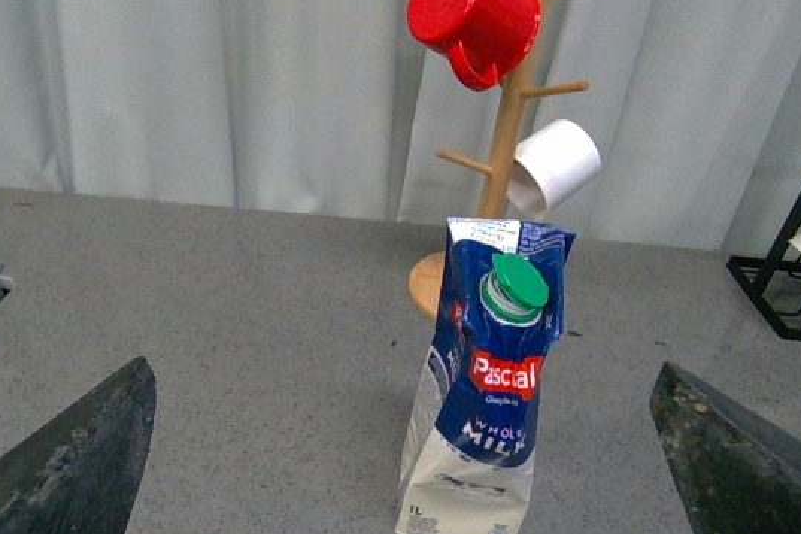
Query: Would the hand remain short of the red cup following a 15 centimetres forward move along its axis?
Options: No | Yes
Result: Yes
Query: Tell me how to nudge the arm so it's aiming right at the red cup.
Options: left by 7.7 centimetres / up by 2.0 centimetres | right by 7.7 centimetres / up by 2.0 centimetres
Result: right by 7.7 centimetres / up by 2.0 centimetres
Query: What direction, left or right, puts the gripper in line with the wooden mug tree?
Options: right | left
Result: right
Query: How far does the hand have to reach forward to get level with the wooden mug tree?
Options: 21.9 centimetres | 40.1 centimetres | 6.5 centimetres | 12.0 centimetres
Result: 40.1 centimetres
